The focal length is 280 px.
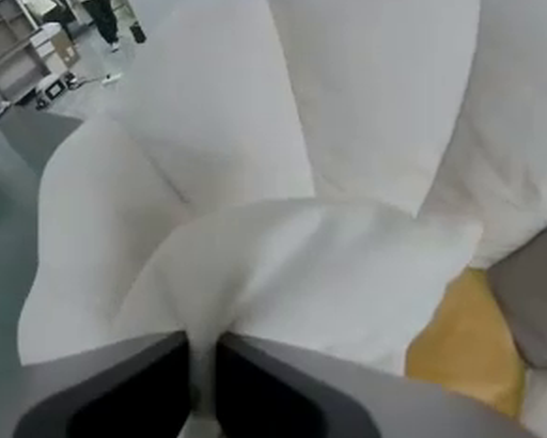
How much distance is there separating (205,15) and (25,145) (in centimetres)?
167.0

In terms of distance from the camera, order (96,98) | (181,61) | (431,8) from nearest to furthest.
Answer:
(431,8) < (181,61) < (96,98)

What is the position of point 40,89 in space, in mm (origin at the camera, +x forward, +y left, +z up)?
(2158, 2379, 1365)

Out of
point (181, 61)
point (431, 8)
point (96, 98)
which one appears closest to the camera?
point (431, 8)

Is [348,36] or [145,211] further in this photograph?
[145,211]

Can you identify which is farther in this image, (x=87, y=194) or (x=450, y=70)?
(x=87, y=194)

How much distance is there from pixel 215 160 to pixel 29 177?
1.289m

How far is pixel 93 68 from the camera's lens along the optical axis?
2.540m

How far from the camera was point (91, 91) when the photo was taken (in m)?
2.128

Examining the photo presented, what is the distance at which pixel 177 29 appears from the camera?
0.280 meters

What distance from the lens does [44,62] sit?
7.599 feet

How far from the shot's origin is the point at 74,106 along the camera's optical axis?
6.614 ft

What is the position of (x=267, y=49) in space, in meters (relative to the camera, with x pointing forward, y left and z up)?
(0.291, 0.000, 0.188)

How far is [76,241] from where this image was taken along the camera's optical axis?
0.922ft

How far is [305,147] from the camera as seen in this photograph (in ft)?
1.125

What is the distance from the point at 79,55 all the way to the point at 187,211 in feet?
14.568

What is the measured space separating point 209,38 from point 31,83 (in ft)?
12.200

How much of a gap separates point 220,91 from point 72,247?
0.253 m

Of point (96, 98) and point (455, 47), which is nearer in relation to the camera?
point (455, 47)

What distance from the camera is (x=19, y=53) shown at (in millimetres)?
2126

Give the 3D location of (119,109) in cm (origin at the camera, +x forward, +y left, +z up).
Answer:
(30.5, 18.8, 13.7)

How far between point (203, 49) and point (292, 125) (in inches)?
5.26

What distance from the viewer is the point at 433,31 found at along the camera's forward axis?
23.7 centimetres
